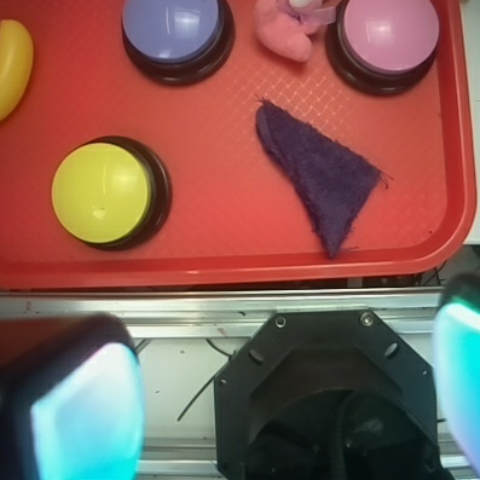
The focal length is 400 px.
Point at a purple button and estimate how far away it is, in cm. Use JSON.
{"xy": [171, 23], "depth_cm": 28.0}
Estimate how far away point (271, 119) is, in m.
0.29
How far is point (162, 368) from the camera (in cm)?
29.2
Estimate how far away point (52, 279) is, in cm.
28.6
